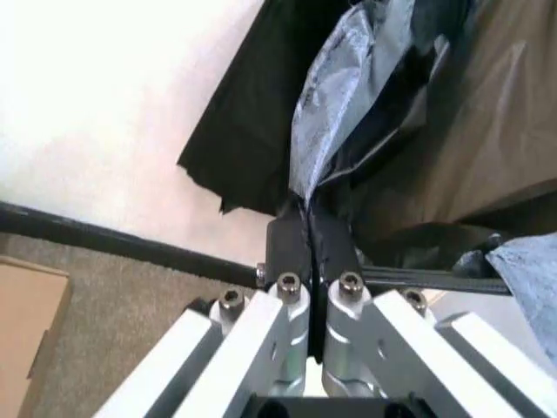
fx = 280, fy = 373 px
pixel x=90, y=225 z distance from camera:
496mm.
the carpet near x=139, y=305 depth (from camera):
521mm.
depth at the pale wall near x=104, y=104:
374mm.
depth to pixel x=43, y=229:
478mm.
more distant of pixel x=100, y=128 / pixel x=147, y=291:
Pixel x=147, y=291.
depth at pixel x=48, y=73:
344mm.
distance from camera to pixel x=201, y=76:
369mm.
